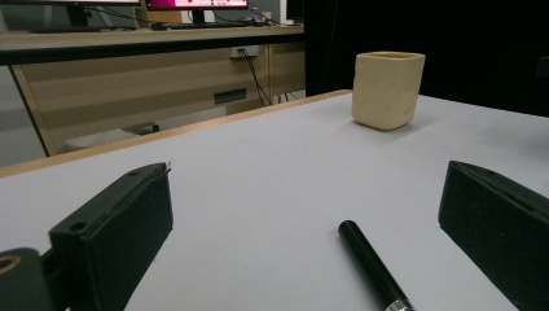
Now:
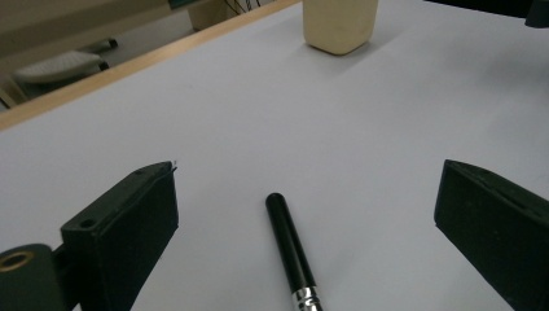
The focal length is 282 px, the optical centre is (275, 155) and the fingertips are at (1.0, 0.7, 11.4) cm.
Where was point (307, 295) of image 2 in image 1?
[402, 308]
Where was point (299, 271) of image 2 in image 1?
[389, 286]
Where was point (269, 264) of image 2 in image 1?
[348, 284]
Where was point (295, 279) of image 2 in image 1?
[385, 293]
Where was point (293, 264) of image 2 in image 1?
[379, 280]
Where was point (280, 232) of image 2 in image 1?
[358, 252]
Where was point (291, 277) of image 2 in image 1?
[380, 292]
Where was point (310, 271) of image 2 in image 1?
[398, 285]
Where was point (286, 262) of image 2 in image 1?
[371, 278]
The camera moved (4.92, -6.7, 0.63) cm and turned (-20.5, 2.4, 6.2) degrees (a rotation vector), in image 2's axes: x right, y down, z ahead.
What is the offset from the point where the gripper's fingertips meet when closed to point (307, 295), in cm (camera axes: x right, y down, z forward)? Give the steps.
In image 1: (402, 308)
Lens distortion: small
Without the rotation = (402, 308) rotated by (20.5, -2.4, -6.2) degrees = (384, 182)
Disparity in y = 182 - 295 = -113 px
Pixels from centre = 182 - 155 = 27 px
Depth = (focal length * move down - pixels from centre * move ahead) / disparity = (282 * (-6.7) - 27 * 0.63) / (-113) = (-1889.4 - 17.01) / (-113) = -1906.41 / (-113) = 16.9 cm
Right of the camera = (x - centre x) * depth / focal length = (307 - 275) * 16.9 / 282 = 1.9 cm
Down from the camera = (y - centre y) * depth / focal length = (295 - 155) * 16.9 / 282 = 8.4 cm
Offset = (right, down, depth) - fingertips = (1.9, 8.4, 16.9) - (1.0, 0.7, 11.4) = (0.9, 7.7, 5.5) cm
Between the fingers? no
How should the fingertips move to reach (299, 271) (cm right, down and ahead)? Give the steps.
In image 1: (389, 286)
Lens distortion: small
Without the rotation = (389, 286) rotated by (20.5, -2.4, -6.2) degrees = (374, 165)
Disparity in y = 165 - 271 = -106 px
Pixels from centre = 165 - 155 = 10 px
Depth = (focal length * move down - pixels from centre * move ahead) / disparity = (282 * (-6.7) - 10 * 0.63) / (-106) = (-1889.4 - 6.3) / (-106) = -1895.7 / (-106) = 17.9 cm
Right of the camera = (x - centre x) * depth / focal length = (299 - 275) * 17.9 / 282 = 1.5 cm
Down from the camera = (y - centre y) * depth / focal length = (271 - 155) * 17.9 / 282 = 7.4 cm
Offset = (right, down, depth) - fingertips = (1.5, 7.4, 17.9) - (1.0, 0.7, 11.4) = (0.5, 6.7, 6.5) cm
Between the fingers? no
